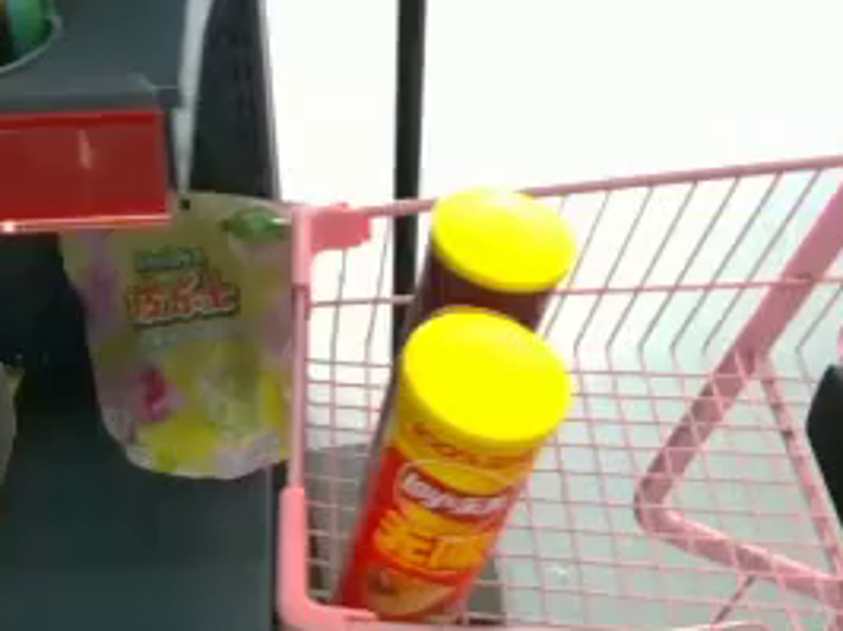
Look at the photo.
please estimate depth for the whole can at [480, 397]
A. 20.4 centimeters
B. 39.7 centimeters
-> B
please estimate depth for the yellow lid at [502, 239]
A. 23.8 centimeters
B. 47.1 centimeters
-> B
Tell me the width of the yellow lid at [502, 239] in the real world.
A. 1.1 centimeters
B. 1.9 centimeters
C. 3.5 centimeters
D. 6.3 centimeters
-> D
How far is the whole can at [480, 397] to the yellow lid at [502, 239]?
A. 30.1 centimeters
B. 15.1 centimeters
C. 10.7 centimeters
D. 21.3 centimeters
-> C
